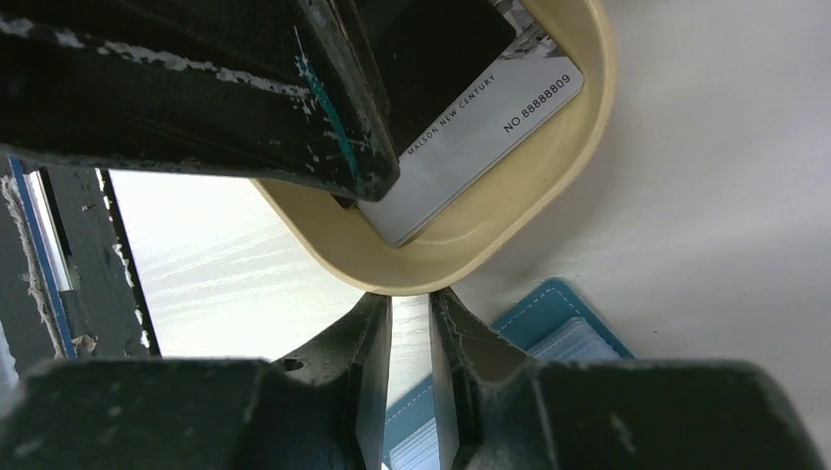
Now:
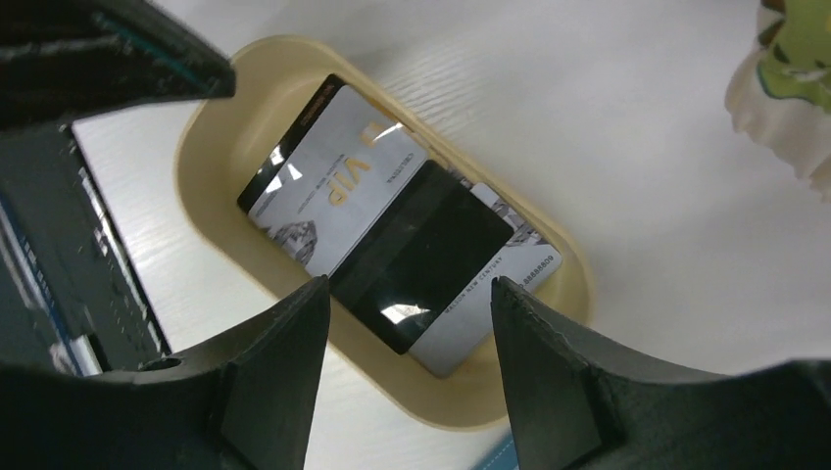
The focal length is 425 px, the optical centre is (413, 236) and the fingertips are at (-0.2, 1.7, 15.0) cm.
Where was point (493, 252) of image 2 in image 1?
[482, 66]
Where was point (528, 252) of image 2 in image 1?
[534, 68]
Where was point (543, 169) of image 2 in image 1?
out of view
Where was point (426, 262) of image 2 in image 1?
[390, 80]
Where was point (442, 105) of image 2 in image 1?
out of view
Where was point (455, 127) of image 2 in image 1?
out of view
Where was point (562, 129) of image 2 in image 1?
out of view
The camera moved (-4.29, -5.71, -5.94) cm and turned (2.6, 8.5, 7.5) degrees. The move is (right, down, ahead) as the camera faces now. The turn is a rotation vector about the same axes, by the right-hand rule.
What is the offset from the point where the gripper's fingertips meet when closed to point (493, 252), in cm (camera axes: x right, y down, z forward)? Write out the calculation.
Same point in image 1: (482, 66)
Lens distortion: small
With the camera's turn undone = (482, 66) rotated by (-2.6, -8.5, -7.5) degrees = (397, 86)
Parallax in y = 86 - 252 = -166 px
Pixels from centre = 86 - 236 = -150 px
Depth = (focal length · move down - pixels from centre · move ahead) / parallax = (425 · (-5.71) - (-150) · (-5.94)) / (-166) = (-2426.75 - 891) / (-166) = -3317.75 / (-166) = 20.0 cm
Right of the camera = (x - centre x) · depth / focal length = (493 - 413) · 20.0 / 425 = 3.8 cm
Down from the camera = (y - centre y) · depth / focal length = (252 - 236) · 20.0 / 425 = 0.8 cm
From the fingertips = (right, down, depth) - fingertips = (3.8, 0.8, 20.0) - (-0.2, 1.7, 15.0) = (4.0, -0.9, 5.0) cm
Between the fingers? no
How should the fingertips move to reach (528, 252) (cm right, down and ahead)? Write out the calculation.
Same point in image 1: (534, 68)
Lens distortion: small
With the camera's turn undone = (534, 68) rotated by (-2.6, -8.5, -7.5) degrees = (446, 84)
Parallax in y = 84 - 252 = -168 px
Pixels from centre = 84 - 236 = -152 px
Depth = (focal length · move down - pixels from centre · move ahead) / parallax = (425 · (-5.71) - (-152) · (-5.94)) / (-168) = (-2426.75 - 902.88) / (-168) = -3329.63 / (-168) = 19.8 cm
Right of the camera = (x - centre x) · depth / focal length = (528 - 413) · 19.8 / 425 = 5.4 cm
Down from the camera = (y - centre y) · depth / focal length = (252 - 236) · 19.8 / 425 = 0.7 cm
From the fingertips = (right, down, depth) - fingertips = (5.4, 0.7, 19.8) - (-0.2, 1.7, 15.0) = (5.6, -1.0, 4.8) cm
Between the fingers? no
